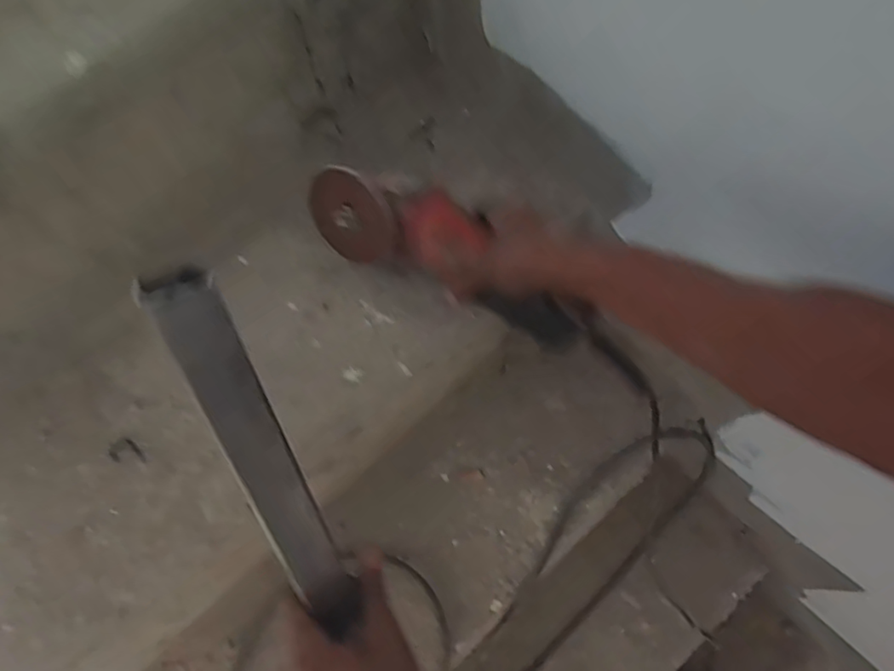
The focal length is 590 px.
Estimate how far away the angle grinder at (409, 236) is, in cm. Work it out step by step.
Edges: (309, 208), (580, 329)
Real size ~ 25.8 cm
Size in pixels = sqrt((580 - 309)**2 + (329 - 208)**2) = 297 px
Distance = focal length * real size / size in pixels = 590 * 25.8 / 297 = 51.3 cm
